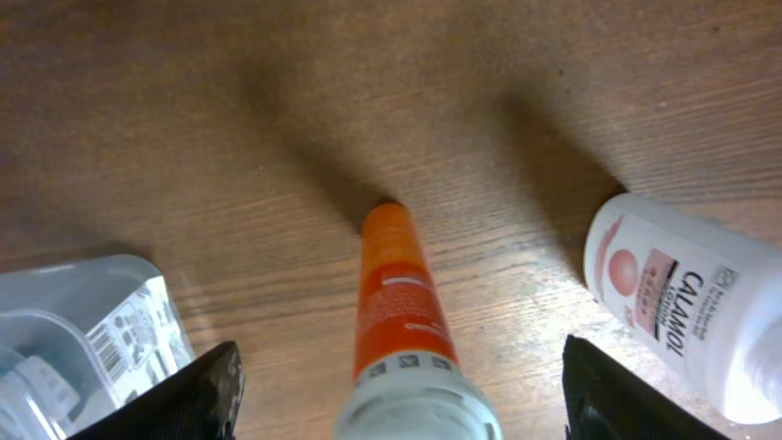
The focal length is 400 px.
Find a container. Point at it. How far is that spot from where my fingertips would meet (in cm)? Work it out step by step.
Where the fingertips would meet: pixel (386, 364), depth ≈ 9.5 cm
Container: pixel (686, 279), depth ≈ 14.4 cm
Ahead = object depth - fingertip depth = 14.4 - 9.5 = 4.9 cm
Right of the fingertips ≈ 10.9 cm
Down from the fingertips ≈ -1.3 cm
Straight-line distance = √(ahead² + right² + down²) = √(4.9² + 10.9² + (-1.3)²) = 12.0 cm
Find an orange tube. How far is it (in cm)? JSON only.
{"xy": [403, 325], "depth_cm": 9.3}
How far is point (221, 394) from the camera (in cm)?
8.4
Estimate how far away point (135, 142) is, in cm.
18.9
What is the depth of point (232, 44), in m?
0.177
